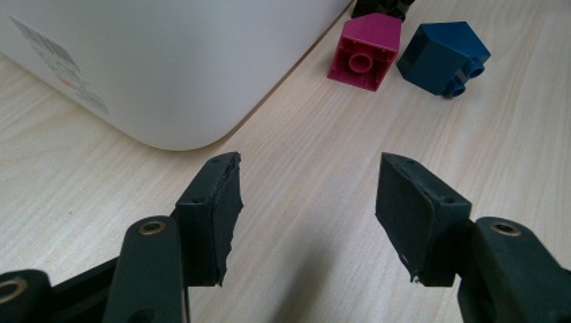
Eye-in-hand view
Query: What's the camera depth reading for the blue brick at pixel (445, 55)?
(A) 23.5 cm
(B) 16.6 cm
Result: (B)
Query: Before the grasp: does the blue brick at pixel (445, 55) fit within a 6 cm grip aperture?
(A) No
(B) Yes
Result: (B)
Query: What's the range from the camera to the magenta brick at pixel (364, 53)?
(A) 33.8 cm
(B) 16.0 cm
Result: (B)
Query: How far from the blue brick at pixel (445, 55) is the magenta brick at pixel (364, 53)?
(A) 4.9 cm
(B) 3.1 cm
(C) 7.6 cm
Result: (A)
